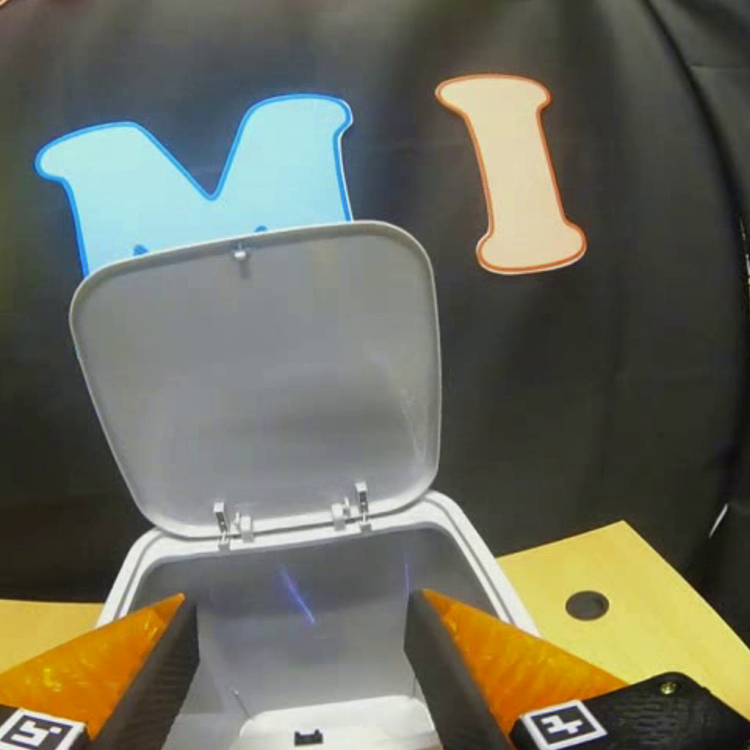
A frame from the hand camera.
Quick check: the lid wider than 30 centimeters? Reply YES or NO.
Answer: NO.
